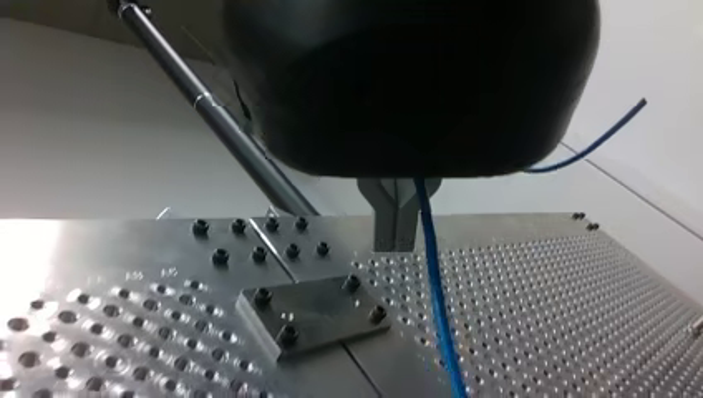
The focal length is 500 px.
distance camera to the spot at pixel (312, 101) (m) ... 0.079
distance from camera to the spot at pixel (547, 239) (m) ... 0.684
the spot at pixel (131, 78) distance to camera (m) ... 2.133
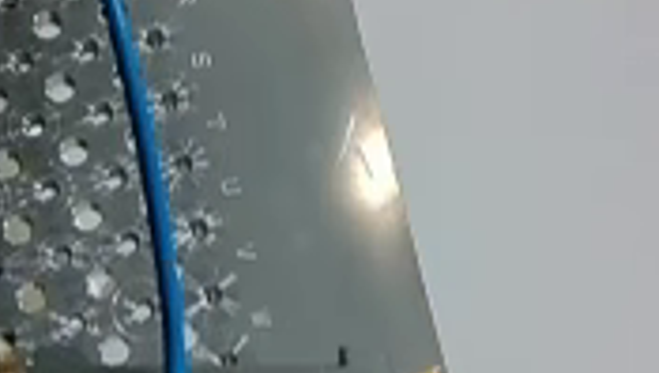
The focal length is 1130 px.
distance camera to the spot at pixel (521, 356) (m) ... 0.346
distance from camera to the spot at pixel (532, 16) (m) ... 0.369
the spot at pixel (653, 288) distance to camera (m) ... 0.359
